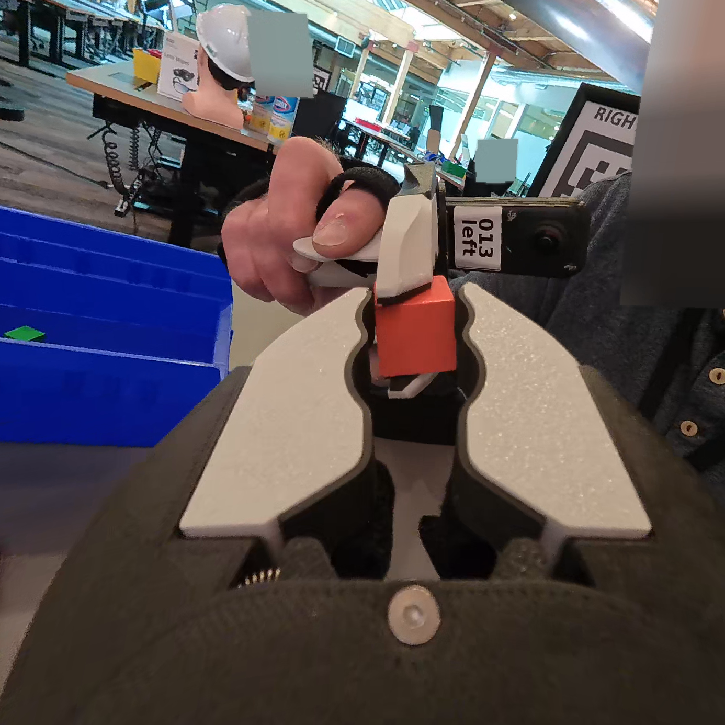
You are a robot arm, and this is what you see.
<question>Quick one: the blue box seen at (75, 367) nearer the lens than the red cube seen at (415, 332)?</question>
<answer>no</answer>
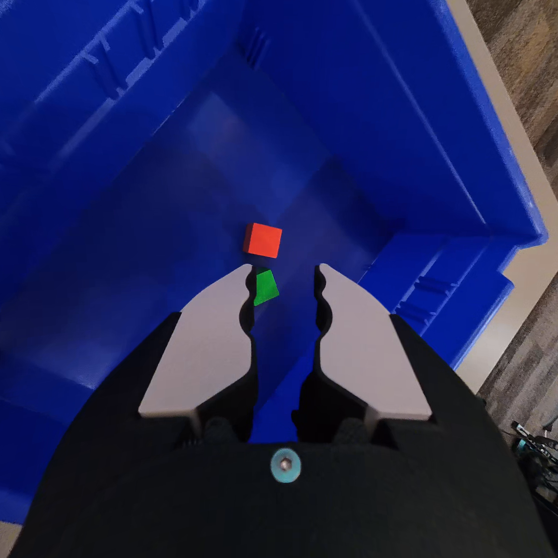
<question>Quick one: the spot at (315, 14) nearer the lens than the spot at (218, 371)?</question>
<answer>no</answer>
